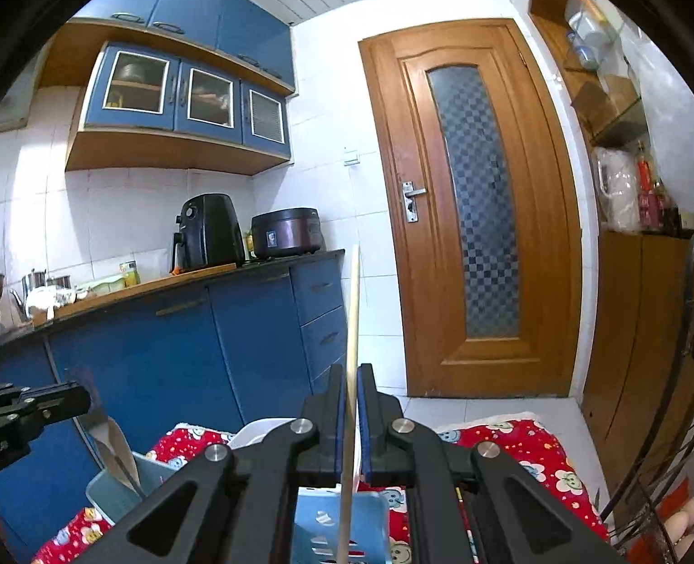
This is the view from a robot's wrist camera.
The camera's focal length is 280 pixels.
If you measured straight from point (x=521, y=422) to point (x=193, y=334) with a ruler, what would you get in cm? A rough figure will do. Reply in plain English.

72cm

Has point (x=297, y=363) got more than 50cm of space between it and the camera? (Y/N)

Y

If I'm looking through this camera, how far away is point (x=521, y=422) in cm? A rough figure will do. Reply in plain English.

About 27cm.

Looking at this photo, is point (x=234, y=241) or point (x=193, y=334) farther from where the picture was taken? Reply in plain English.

The more distant is point (x=234, y=241).

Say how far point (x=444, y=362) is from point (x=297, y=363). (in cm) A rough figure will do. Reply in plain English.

roughly 69cm

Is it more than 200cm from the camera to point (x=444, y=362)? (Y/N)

N

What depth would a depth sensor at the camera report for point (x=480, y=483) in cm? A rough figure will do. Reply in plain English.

Maybe 5cm.

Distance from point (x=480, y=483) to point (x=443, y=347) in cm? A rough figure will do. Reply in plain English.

Around 127cm.

